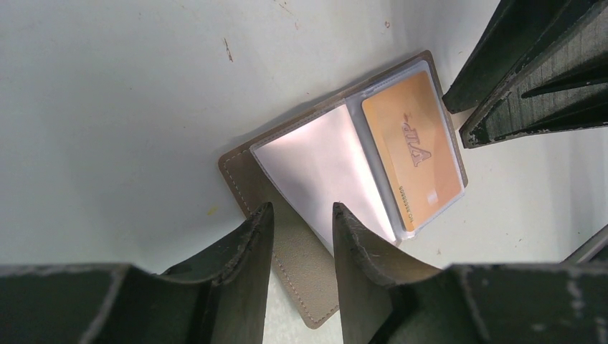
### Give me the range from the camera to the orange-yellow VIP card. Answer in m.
About 0.181 m.

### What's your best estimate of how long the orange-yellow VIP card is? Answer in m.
About 0.087 m.

